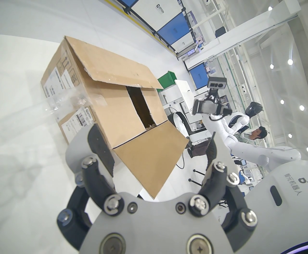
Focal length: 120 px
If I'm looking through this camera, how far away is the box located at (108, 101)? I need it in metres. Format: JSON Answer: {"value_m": 0.244}
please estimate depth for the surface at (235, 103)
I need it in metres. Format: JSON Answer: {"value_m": 5.126}
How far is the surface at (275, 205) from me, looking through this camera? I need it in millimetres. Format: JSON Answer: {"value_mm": 277}
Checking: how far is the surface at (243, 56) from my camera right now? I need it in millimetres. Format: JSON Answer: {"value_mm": 4470}
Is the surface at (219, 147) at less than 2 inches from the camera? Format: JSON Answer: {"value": false}
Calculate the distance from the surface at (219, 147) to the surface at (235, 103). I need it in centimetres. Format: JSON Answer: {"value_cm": 621.3}
